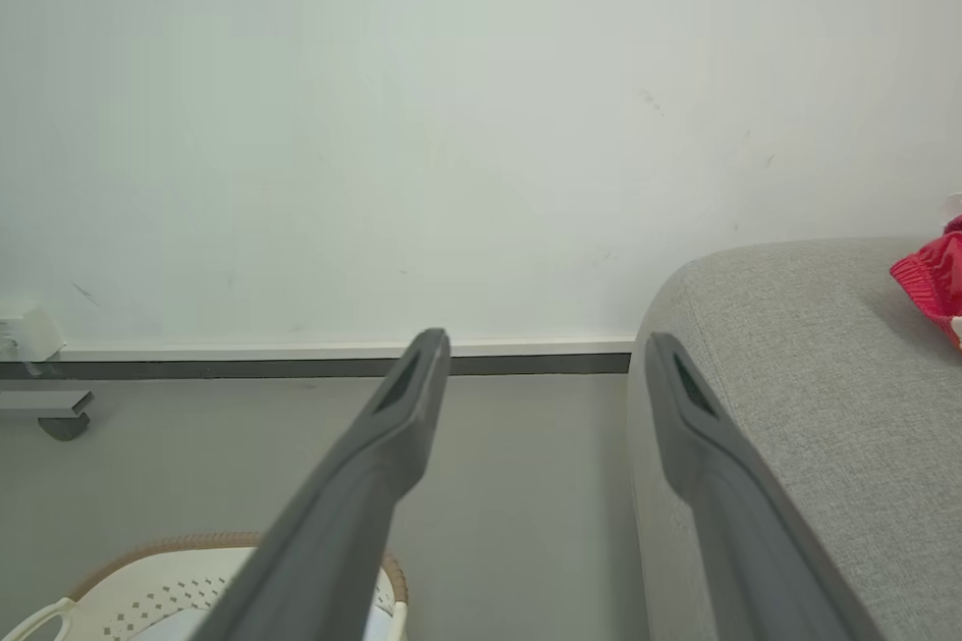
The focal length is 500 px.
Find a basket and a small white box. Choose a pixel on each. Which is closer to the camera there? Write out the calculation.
Basket: pixel (171, 576), depth ~ 44.7 cm
Small white box: pixel (21, 326), depth ~ 78.7 cm
Compare the depths: 44.7 < 78.7
Answer: basket
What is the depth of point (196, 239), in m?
0.74
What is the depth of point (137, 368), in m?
0.87
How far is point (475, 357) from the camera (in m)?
0.82
